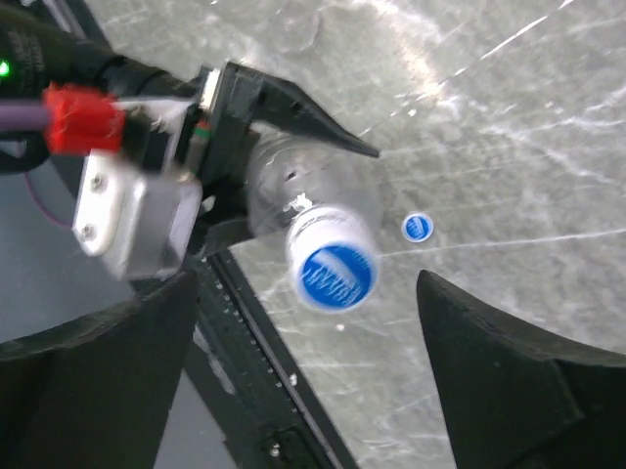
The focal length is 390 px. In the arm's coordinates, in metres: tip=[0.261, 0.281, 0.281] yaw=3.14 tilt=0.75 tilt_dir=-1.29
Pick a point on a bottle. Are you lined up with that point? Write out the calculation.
Bottle: pixel (314, 200)
Spot straight below the gripper: (383, 210)
Offset right in the picture ≈ 0.001 m
Offset up in the picture ≈ 0.030 m
Picture right, in the arm's axes = (cos(yaw), sin(yaw)) = (cos(3.14), sin(3.14)) = (-1.000, 0.002)
Picture up, in the arm's axes = (-sin(yaw), cos(yaw)) = (-0.002, -1.000)
Move = offset right × picture right + offset up × picture up = 0.001 × (-1.000, 0.002) + 0.030 × (-0.002, -1.000) = (-0.001, -0.030) m
Goal = tip + move = (0.261, 0.281) + (-0.001, -0.030) = (0.260, 0.251) m
Distance to move = √((-0.001)² + (-0.030)²) = 0.030 m
Lined up (within 0.02 m)? 0.030 ≥ 0.02, so no
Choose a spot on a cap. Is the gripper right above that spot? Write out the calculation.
Cap: pixel (334, 258)
Spot straight below the gripper: (383, 210)
Offset right in the picture ≈ 0.016 m (measured in the arm's xy plane; from this camera angle, the point appears left of the landing spot)
Offset up in the picture ≈ 0.014 m (measured in the arm's xy plane; from this camera angle, the point appears below the landing spot)
Picture right, in the arm's axes = (cos(yaw), sin(yaw)) = (cos(3.14), sin(3.14)) = (-1.000, 0.002)
Picture up, in the arm's axes = (-sin(yaw), cos(yaw)) = (-0.002, -1.000)
Move = offset right × picture right + offset up × picture up = 0.016 × (-1.000, 0.002) + 0.014 × (-0.002, -1.000) = (-0.016, -0.014) m
Goal = tip + move = (0.261, 0.281) + (-0.016, -0.014) = (0.245, 0.267) m
Distance to move = √((-0.016)² + (-0.014)²) = 0.021 m
Lined up (within 0.02 m)? 0.021 ≥ 0.02, so no
